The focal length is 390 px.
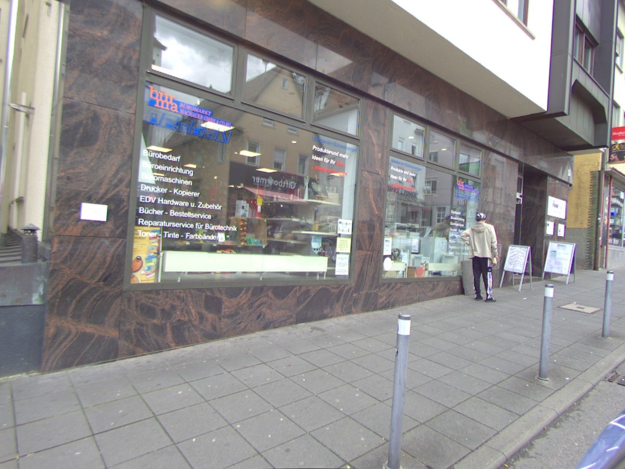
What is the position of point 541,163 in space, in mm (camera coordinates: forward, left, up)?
(10289, -6079, 1799)

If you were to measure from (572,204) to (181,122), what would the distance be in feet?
50.7

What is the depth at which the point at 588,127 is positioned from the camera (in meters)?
10.1

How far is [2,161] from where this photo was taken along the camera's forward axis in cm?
540

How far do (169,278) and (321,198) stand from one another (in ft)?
9.01

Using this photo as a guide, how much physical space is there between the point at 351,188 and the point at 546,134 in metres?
7.31

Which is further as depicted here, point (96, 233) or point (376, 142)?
point (376, 142)

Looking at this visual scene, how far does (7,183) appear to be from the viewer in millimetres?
5597

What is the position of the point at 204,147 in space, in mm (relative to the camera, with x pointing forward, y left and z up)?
(6980, 1945, 1508)

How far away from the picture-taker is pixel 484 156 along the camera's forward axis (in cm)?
853

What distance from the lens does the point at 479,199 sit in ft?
28.2

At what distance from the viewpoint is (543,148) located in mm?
10377

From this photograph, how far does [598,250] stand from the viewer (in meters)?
14.1

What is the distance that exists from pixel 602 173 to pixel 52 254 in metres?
16.9

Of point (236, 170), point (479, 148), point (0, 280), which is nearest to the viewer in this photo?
point (0, 280)

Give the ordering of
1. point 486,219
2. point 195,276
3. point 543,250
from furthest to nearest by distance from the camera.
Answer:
point 543,250 > point 486,219 > point 195,276

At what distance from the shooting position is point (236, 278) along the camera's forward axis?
500cm

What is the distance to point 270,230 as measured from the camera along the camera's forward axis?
23.8 feet

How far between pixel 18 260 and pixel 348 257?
13.3ft

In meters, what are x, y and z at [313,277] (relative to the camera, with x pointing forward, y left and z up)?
(5.80, -0.02, -0.62)

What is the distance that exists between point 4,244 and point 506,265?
9.81 m

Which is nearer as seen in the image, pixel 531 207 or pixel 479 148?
pixel 479 148

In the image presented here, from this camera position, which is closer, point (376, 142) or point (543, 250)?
point (376, 142)
